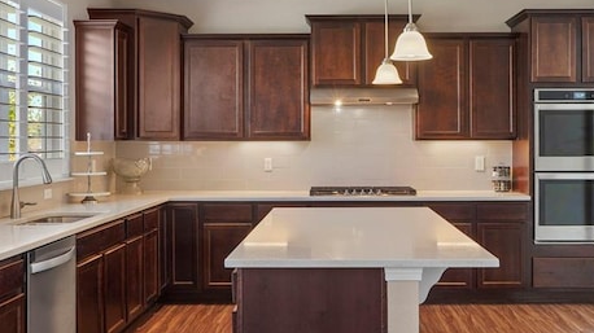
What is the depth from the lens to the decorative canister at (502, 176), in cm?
507.0
